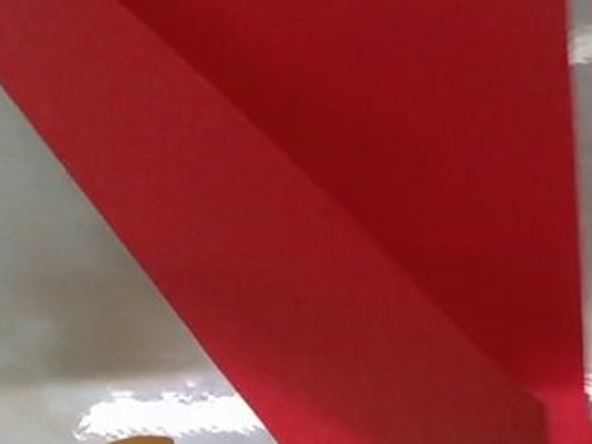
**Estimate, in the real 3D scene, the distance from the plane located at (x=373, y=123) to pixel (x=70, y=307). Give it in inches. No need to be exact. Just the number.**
2

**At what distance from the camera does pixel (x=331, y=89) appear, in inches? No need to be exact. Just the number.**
4

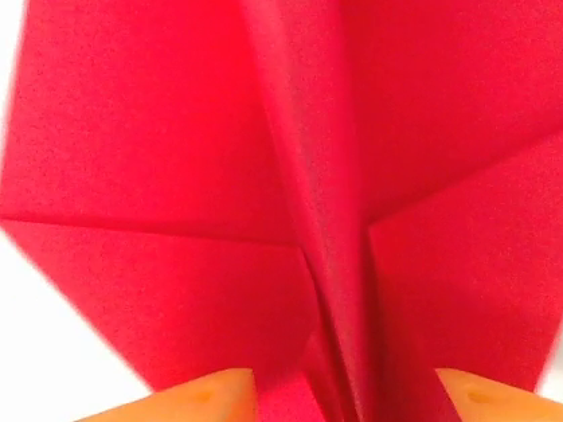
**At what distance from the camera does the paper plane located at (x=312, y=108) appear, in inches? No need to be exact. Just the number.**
3

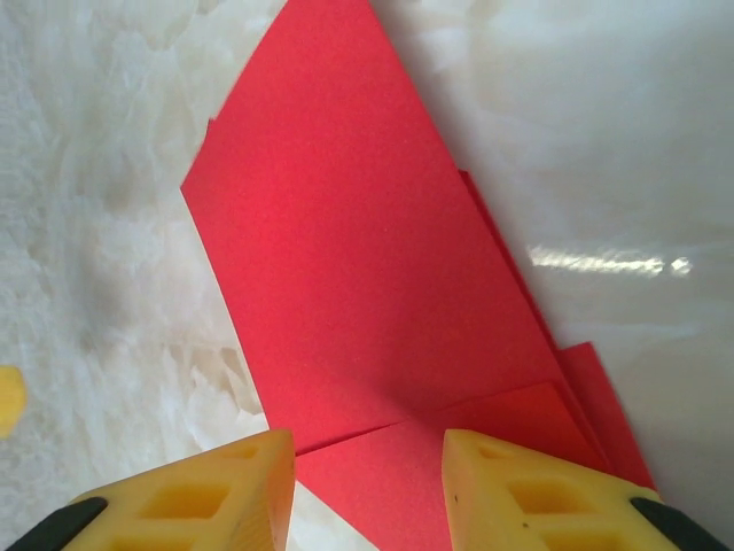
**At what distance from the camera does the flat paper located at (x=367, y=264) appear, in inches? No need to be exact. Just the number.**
4

